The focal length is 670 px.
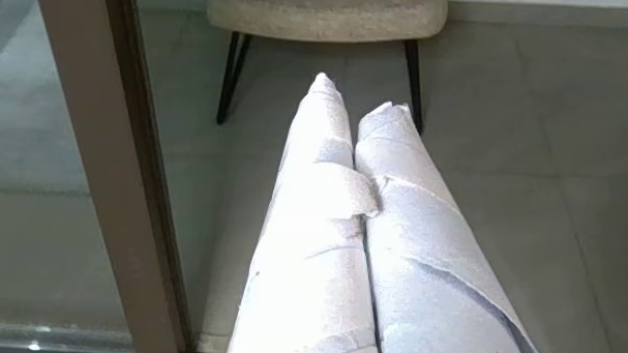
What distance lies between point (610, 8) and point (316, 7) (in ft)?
4.143

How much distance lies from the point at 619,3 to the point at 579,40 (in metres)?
0.280

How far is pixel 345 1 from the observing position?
1.766 metres

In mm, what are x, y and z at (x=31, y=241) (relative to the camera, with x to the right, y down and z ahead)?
(-474, 110, 1108)

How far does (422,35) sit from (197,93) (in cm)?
71.0

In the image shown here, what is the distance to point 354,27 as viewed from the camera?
1751 millimetres

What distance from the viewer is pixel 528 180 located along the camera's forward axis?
1820 millimetres

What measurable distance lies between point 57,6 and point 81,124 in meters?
0.179

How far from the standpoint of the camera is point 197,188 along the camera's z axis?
177.3cm

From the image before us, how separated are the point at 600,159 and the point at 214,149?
1074 millimetres

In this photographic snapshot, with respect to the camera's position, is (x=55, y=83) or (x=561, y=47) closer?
(x=55, y=83)

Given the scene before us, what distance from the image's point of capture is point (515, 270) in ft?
5.237

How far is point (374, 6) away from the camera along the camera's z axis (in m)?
1.749

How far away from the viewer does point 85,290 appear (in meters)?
1.194

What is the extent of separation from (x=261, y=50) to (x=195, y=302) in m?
0.994

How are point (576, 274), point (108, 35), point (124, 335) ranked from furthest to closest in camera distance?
point (576, 274)
point (124, 335)
point (108, 35)

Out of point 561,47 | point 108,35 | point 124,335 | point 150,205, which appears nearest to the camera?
point 108,35

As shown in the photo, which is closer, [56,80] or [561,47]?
[56,80]

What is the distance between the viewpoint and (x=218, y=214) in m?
1.712

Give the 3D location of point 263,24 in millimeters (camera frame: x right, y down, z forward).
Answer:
(-136, -396, 1765)

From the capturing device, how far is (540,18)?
2.380 meters

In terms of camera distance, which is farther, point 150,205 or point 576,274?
point 576,274

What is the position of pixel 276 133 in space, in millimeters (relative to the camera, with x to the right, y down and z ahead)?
(-109, -120, 1902)
